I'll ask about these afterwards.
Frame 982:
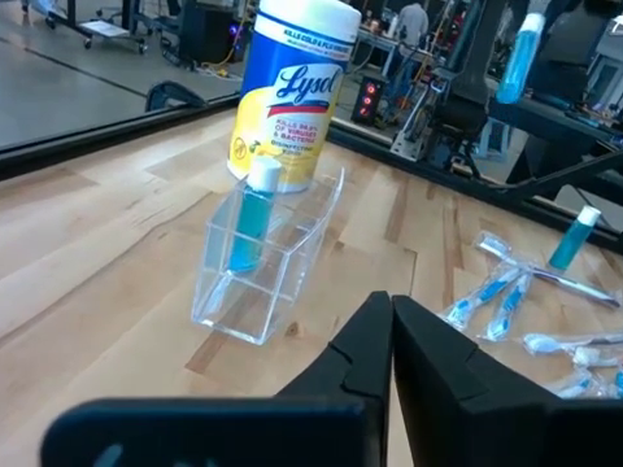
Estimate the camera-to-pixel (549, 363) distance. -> 36.1 cm
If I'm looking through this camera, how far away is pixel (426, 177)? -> 70.9 cm
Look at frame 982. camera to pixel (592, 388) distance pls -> 34.4 cm
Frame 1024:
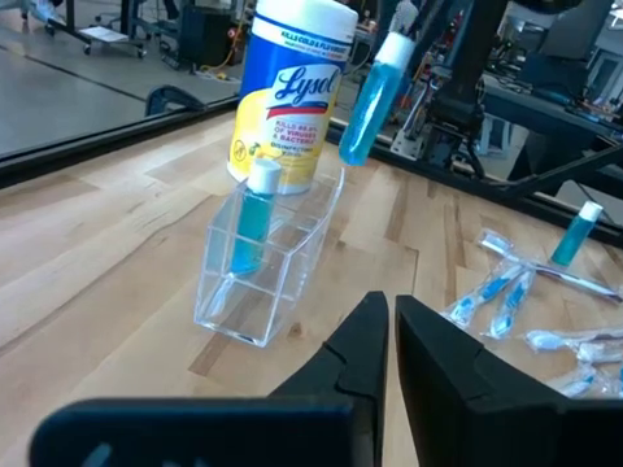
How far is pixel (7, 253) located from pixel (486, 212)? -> 59.2 cm
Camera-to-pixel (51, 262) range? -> 32.3 cm
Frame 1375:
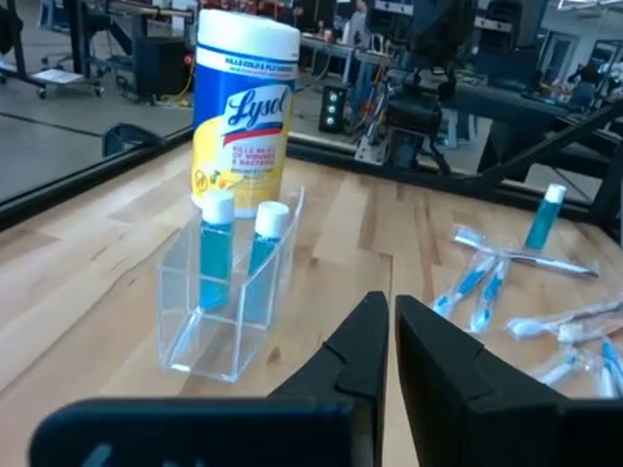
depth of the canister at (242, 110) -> 45.1 cm
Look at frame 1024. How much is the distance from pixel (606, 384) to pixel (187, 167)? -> 49.0 cm
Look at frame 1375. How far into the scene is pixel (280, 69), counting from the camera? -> 44.2 cm
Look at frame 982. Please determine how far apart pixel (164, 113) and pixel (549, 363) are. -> 54.1 cm
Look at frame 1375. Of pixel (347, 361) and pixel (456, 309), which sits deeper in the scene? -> Pixel (456, 309)
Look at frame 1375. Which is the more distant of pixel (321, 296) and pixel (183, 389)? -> Pixel (321, 296)
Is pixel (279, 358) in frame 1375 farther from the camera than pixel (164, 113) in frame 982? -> No
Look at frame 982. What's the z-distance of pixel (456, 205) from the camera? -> 64.5 cm
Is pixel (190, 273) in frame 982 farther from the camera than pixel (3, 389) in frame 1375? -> Yes
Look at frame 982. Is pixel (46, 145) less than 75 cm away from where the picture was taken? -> Yes
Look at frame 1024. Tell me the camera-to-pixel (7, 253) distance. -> 31.9 cm
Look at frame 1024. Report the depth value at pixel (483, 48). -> 60.3 cm
